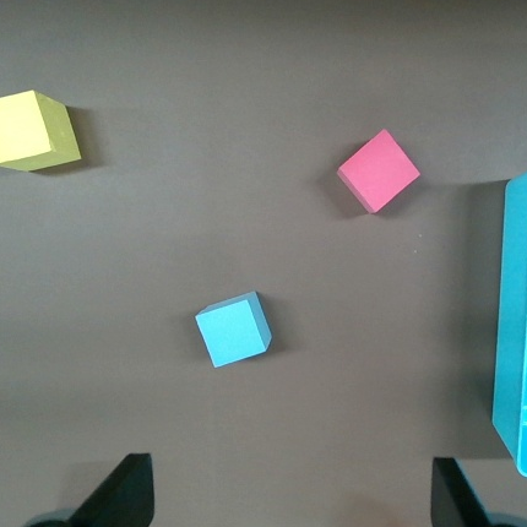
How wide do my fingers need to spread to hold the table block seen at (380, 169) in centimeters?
It's about 6.6 centimeters across.
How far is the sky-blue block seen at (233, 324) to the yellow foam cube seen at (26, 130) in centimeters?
Somewhere around 28.2 centimeters.
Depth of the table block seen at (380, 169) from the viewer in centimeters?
That's 47.8 centimeters.
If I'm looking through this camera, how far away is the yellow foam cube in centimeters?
It's about 46.8 centimeters away.
